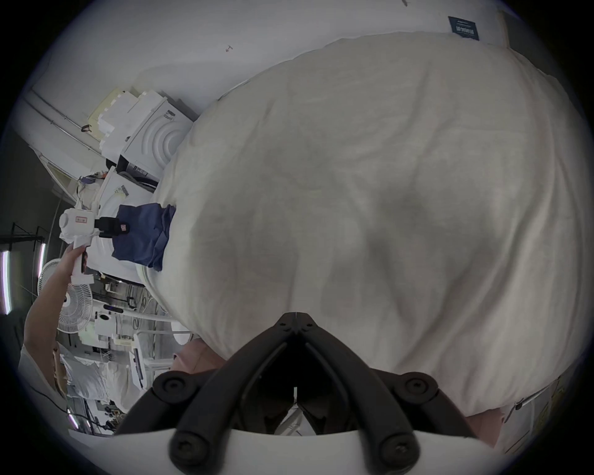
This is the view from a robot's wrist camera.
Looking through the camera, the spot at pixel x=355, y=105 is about 21.3 cm away.
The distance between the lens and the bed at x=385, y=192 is 15.7 cm.
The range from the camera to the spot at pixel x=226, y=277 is 22.6 cm.
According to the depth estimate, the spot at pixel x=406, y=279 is 12.4 cm from the camera.
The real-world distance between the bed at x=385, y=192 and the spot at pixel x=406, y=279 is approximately 8.6 cm.
